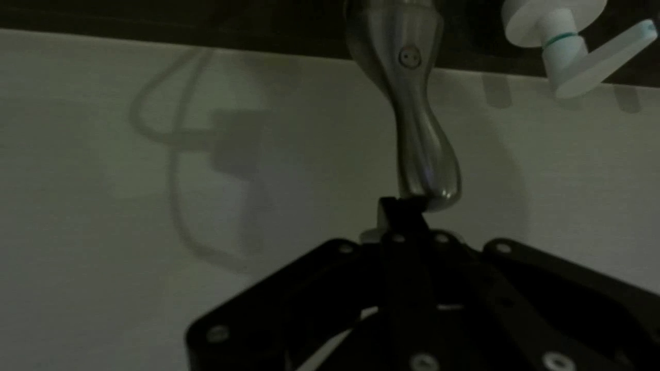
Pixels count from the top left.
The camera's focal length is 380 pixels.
[INFO] pixel x=400, y=181 depth (from camera): 147 mm
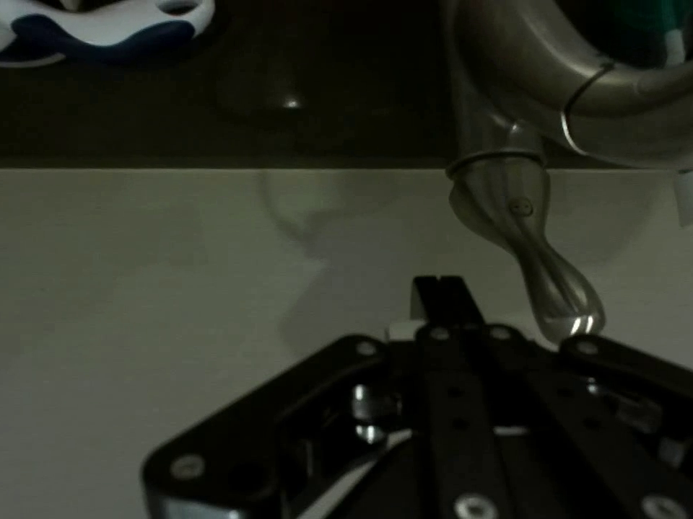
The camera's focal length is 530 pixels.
[INFO] pixel x=99, y=250 depth (from camera): 359 mm
